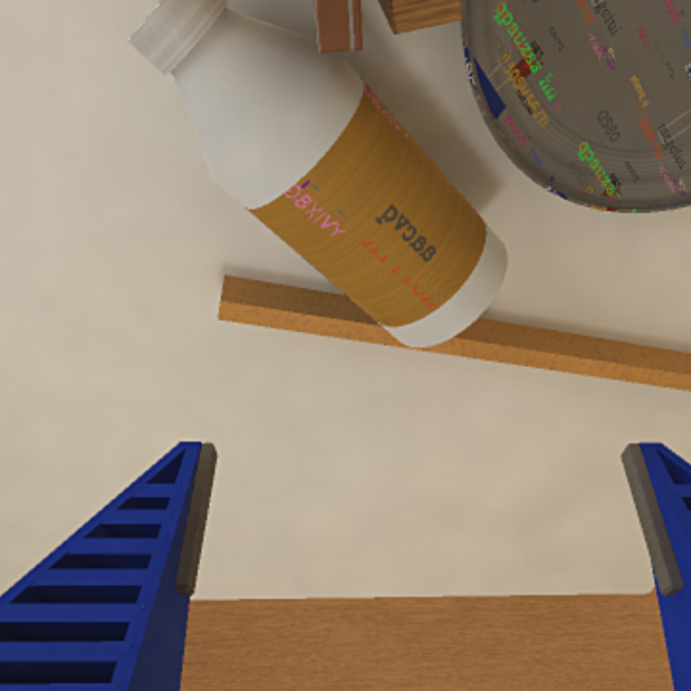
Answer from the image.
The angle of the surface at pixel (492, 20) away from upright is 70°.
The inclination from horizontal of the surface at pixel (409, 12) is 0°.
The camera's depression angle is 50°.
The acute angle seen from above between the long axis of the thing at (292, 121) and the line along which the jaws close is 48°.
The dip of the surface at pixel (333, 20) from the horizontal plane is 0°.
